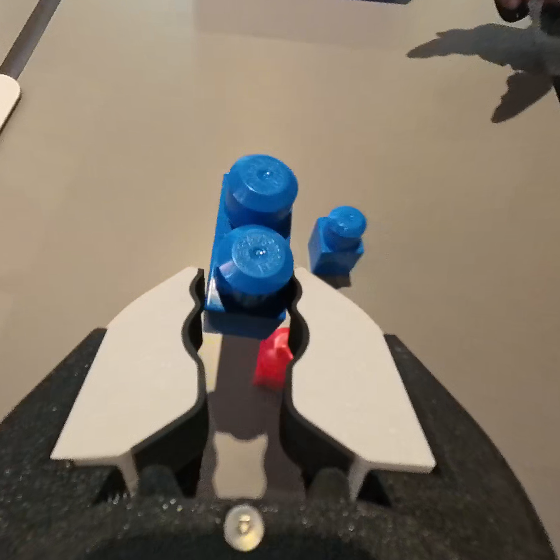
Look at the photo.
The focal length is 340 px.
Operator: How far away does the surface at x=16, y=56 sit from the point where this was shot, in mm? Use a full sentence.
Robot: The camera sees the surface at x=16, y=56 at a depth of 350 mm.
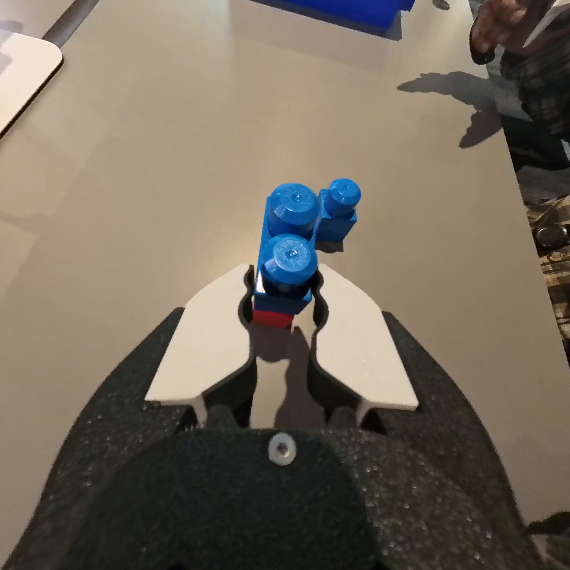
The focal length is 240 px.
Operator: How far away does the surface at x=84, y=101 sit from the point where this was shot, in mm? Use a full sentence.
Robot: The camera sees the surface at x=84, y=101 at a depth of 254 mm.
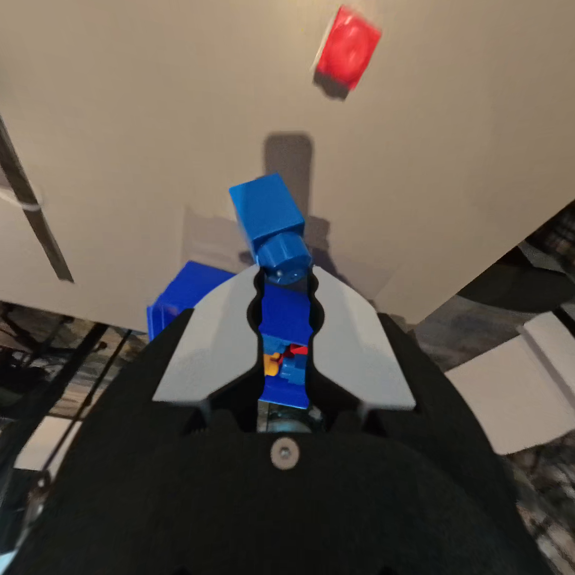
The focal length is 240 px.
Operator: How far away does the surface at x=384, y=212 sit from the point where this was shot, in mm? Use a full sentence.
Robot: The camera sees the surface at x=384, y=212 at a depth of 281 mm.
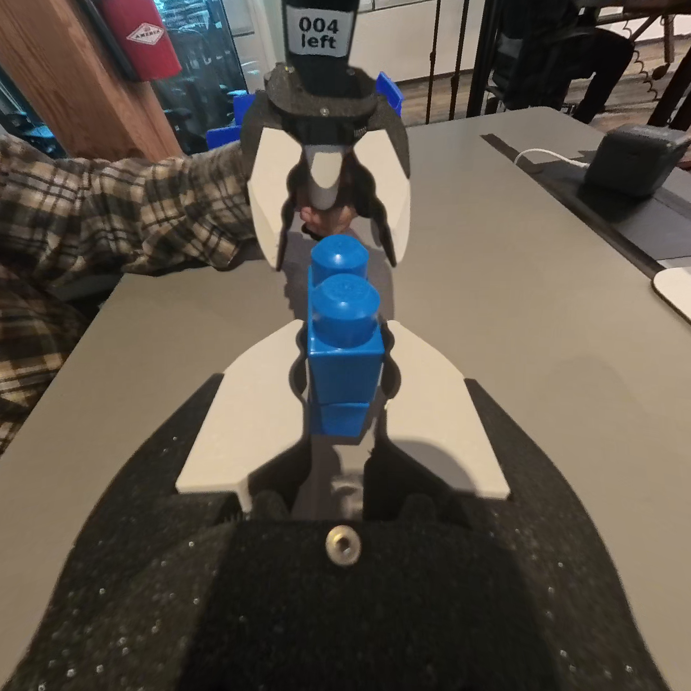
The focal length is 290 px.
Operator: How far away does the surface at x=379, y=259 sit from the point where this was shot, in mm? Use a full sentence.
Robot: The camera sees the surface at x=379, y=259 at a depth of 342 mm.
